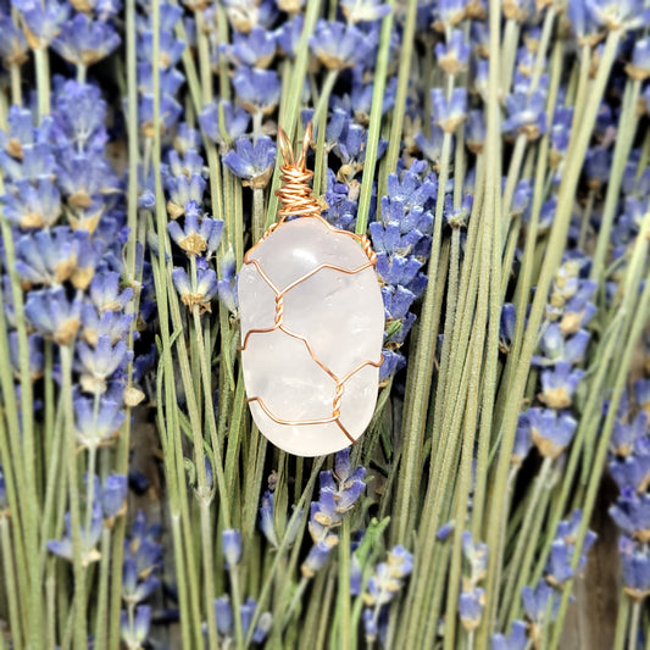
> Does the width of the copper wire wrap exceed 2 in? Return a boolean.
False
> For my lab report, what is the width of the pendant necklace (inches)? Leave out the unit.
0.8
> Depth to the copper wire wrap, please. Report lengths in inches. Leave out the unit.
6.7
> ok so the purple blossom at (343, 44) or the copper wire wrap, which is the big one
copper wire wrap
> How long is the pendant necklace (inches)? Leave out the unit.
1.9
